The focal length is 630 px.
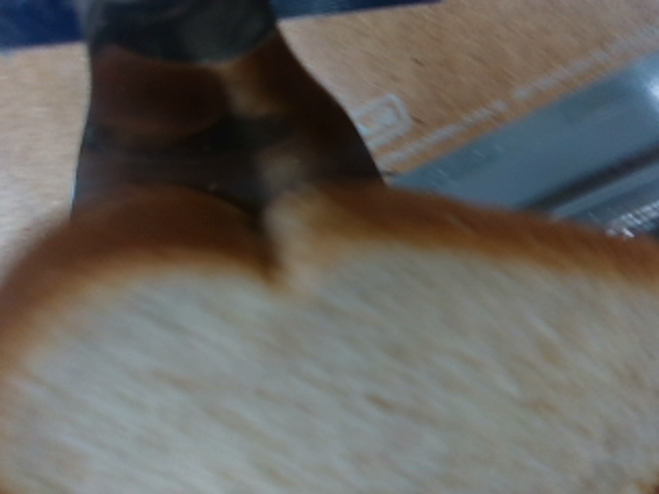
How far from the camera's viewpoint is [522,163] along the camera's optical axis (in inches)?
7.03

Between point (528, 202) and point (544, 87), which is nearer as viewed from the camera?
point (528, 202)

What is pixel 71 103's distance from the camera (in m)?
0.261

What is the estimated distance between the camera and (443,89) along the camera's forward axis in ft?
0.792

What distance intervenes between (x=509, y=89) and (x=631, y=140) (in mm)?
76

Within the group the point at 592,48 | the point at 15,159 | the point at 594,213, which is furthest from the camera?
the point at 15,159

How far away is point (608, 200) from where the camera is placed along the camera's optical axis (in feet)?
0.542

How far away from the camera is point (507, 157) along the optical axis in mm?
180

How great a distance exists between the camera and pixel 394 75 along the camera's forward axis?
0.795 feet

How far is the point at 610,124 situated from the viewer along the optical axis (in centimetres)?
17.3

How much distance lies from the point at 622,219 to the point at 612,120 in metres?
0.030

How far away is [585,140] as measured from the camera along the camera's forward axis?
0.571ft

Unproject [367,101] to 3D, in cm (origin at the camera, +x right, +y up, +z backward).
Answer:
(1.1, 5.6, -24.6)

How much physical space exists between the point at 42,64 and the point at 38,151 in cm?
3.5

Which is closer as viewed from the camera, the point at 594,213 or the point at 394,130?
the point at 594,213

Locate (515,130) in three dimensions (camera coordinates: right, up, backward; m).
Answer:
(0.051, 0.033, -0.182)

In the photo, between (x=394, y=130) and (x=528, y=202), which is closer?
(x=528, y=202)

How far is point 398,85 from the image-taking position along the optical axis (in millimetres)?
243

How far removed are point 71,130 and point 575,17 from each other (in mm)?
203

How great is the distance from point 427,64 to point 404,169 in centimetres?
4.0

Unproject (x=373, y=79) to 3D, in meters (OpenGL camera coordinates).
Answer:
(0.013, 0.064, -0.244)

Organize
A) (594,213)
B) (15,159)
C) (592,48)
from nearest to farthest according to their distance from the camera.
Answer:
(594,213) → (592,48) → (15,159)

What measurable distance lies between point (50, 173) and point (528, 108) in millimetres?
197
